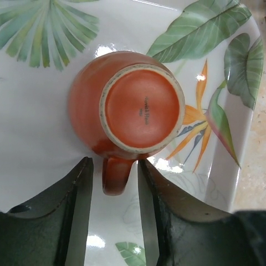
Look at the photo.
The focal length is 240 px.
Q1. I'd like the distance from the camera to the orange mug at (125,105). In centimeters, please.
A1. 10.2 cm

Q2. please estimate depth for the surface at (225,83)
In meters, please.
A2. 0.171 m

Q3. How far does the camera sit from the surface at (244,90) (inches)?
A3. 6.4 in

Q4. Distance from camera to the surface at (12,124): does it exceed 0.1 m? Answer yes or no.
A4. yes

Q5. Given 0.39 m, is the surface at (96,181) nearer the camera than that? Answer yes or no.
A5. yes

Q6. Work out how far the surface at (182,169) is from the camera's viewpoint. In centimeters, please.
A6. 17.2 cm

